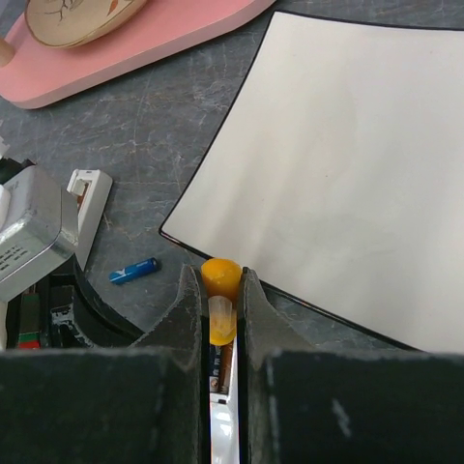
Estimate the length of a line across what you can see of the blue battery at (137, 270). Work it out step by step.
Physical size: about 4.4 cm
Endpoints: (110, 280), (159, 262)
Size in pixels = sqrt((159 - 110)^2 + (280 - 262)^2) = 52 px
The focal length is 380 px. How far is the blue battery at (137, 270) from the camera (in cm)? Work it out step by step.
Distance = focal length * physical size / size in pixels = 380 * 4.4 / 52 = 32.2 cm
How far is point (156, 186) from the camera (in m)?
0.337
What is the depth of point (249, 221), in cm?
27.5
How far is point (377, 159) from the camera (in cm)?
25.5
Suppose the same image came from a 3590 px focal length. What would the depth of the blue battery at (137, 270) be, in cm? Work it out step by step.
Distance = focal length * physical size / size in pixels = 3590 * 4.4 / 52 = 303.8 cm
